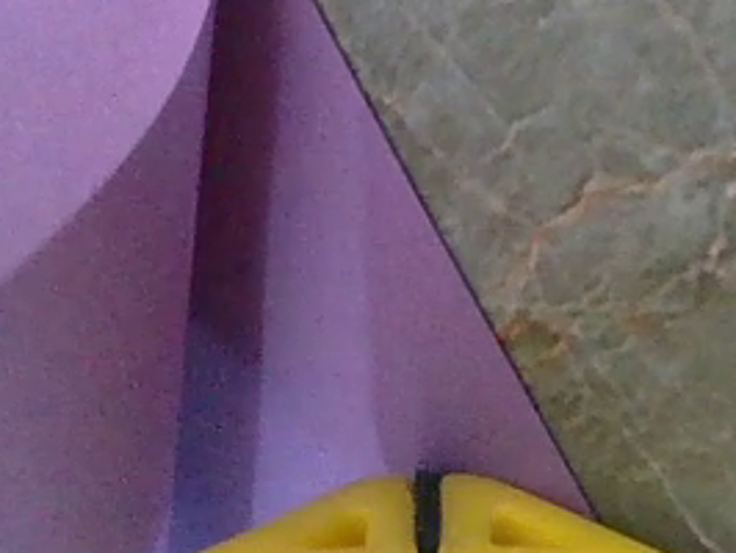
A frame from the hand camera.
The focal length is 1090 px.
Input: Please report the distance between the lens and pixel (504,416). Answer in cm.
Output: approximately 8.6 cm
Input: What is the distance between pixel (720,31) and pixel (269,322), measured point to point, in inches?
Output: approximately 2.1 in
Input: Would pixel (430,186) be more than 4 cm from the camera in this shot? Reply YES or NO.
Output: YES
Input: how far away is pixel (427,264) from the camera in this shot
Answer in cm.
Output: approximately 8.5 cm
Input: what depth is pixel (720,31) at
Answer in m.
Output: approximately 0.060 m
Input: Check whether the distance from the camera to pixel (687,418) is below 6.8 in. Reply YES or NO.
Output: YES
